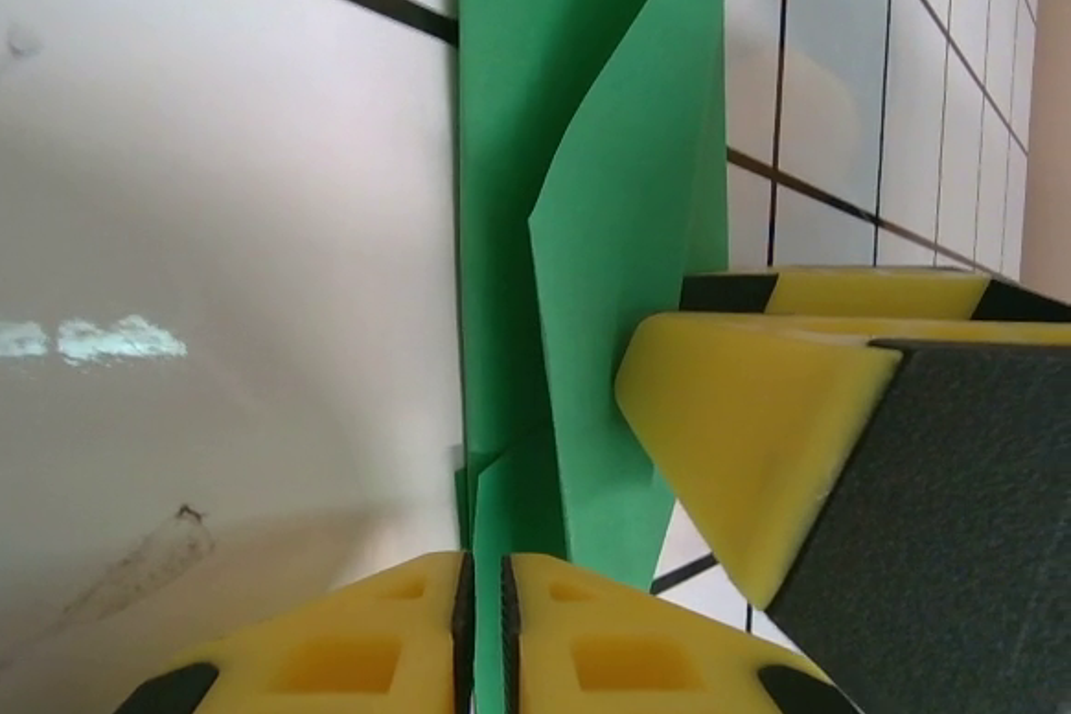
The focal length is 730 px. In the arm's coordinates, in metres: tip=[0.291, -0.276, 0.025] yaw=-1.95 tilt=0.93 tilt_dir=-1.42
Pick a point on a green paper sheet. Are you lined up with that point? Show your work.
Green paper sheet: at (589, 188)
Where the gripper would land if it went straight down: (400, 554)
Gap right in the image ~ 0.023 m
Gap up in the image ~ 0.053 m
Image right, in the arm's axes = (cos(yaw), sin(yaw)) = (cos(-1.95), sin(-1.95)) = (-0.370, -0.929)
Image up, in the arm's axes = (-sin(yaw), cos(yaw)) = (0.929, -0.370)
Move = gap right * image right + gap up * image up = 0.023 * (-0.370, -0.929) + 0.053 * (0.929, -0.370) = (0.041, -0.041) m
New position = tip + move = (0.291, -0.276) + (0.041, -0.041) = (0.332, -0.317) m
Length of the move = sqrt(0.041**2 + (-0.041)**2) = 0.058 m
Lined up (within 0.02 m)? 0.058 >= 0.02, so no
